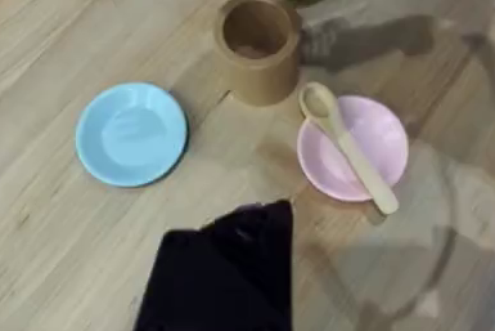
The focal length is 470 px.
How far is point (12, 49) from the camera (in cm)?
36.6
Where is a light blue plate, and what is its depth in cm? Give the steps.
Location: (133, 130)
Edge pixels: (76, 134), (187, 134)
Apparent size = 187 - 76 = 111 px
Physical size ≈ 7.9 cm
Distance = focal length · physical size / apparent size = 470 · 7.9 / 111 = 33.5 cm
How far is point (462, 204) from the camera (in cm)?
33.5
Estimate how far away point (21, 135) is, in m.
0.35
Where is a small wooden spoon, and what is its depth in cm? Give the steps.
Location: (318, 99)
Edge pixels: (305, 86), (397, 204)
Apparent size = √((397 - 305)² + (204 - 86)²) = 150 px
Physical size ≈ 10.7 cm
Distance = focal length · physical size / apparent size = 470 · 10.7 / 150 = 33.5 cm
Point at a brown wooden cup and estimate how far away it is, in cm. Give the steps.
Location: (259, 23)
Edge pixels: (218, 46), (299, 50)
Apparent size = √((299 - 218)² + (50 - 46)²) = 81 px
Physical size ≈ 5.2 cm
Distance = focal length · physical size / apparent size = 470 · 5.2 / 81 = 30.2 cm
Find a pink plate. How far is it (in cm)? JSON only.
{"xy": [372, 124], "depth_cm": 34.3}
